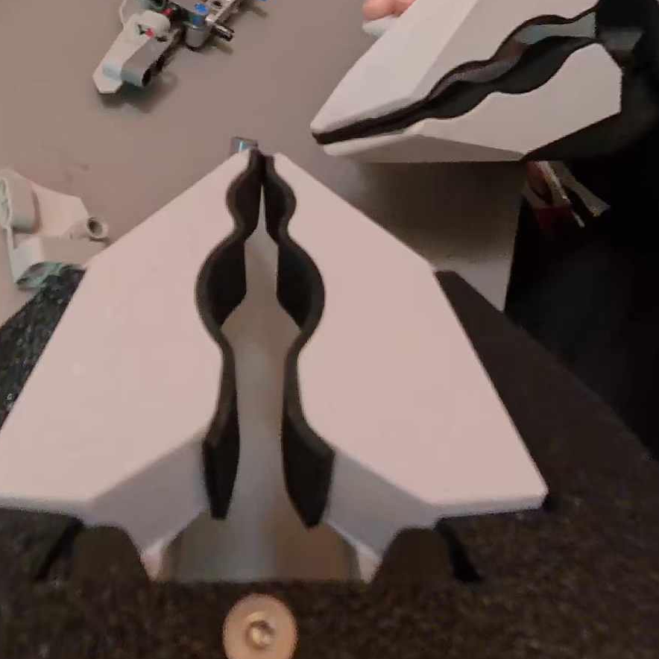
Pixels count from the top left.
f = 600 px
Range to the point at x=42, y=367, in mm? 78 millimeters.
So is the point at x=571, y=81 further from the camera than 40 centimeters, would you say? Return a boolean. False
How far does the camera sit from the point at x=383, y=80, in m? 0.147 meters.
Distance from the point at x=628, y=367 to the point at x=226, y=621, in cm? 23.8 centimeters.
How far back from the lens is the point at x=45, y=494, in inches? 2.6 inches.
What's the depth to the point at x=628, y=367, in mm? 257 millimeters.
